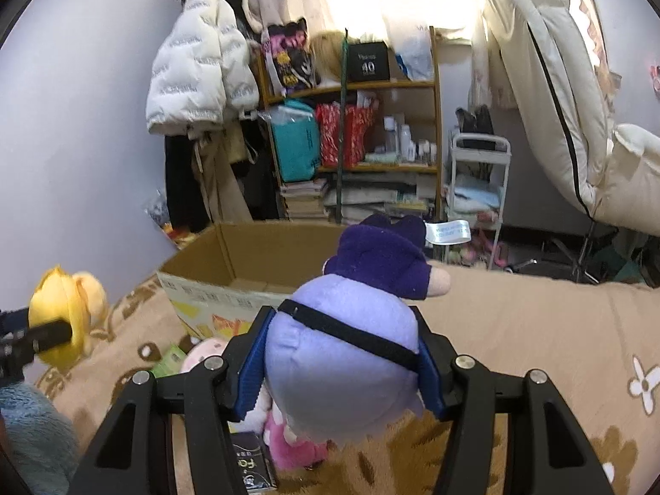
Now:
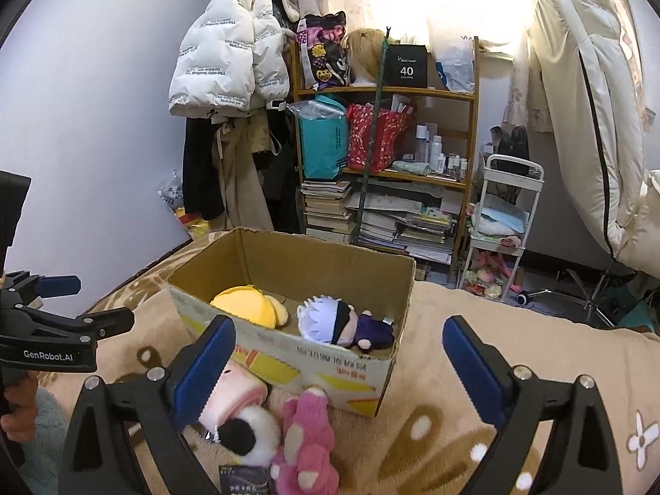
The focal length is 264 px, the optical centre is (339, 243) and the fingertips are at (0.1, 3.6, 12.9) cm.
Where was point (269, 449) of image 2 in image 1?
[259, 411]
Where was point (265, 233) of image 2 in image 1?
[245, 225]
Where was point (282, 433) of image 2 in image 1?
[272, 397]
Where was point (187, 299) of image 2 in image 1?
[176, 282]
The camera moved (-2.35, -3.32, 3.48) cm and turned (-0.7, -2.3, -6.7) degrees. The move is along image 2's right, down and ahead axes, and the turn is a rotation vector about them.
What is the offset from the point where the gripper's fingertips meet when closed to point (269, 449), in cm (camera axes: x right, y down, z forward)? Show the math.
In image 1: (259, 411)
Lens distortion: too large to triangulate
Estimated depth ≈ 16.8 cm
Right of the camera ≈ -6.0 cm
Down from the camera ≈ 17.5 cm
Offset = (right, down, depth) - fingertips = (-6.0, 17.5, 16.8) - (0.1, 3.6, 12.9) = (-6.1, 13.9, 3.9) cm
Would the fingertips close on that exact spot? no
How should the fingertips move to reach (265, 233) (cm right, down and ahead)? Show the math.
In image 1: (245, 225)
Lens distortion: too large to triangulate
Estimated depth ≈ 33.4 cm
Right of the camera = (x - centre x) · depth / focal length = (265 - 339) · 33.4 / 264 = -9.4 cm
Down from the camera = (y - centre y) · depth / focal length = (233 - 243) · 33.4 / 264 = -1.3 cm
Offset = (right, down, depth) - fingertips = (-9.4, -1.3, 33.4) - (0.1, 3.6, 12.9) = (-9.5, -4.9, 20.5) cm
Would the fingertips close on that exact spot? no
